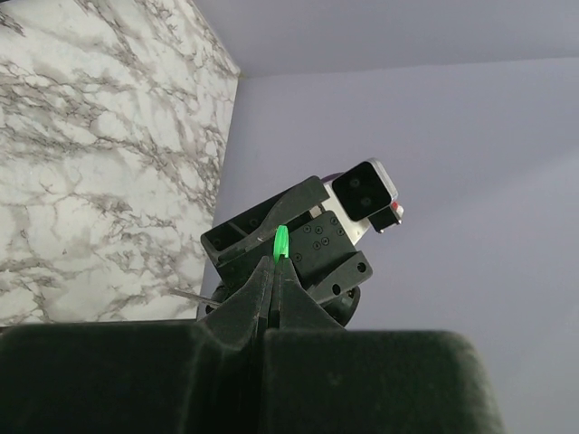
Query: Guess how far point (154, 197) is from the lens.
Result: ~72.4 cm
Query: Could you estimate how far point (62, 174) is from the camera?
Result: ~52.7 cm
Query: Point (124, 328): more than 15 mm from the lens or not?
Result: yes
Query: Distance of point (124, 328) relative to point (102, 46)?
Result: ~68.9 cm
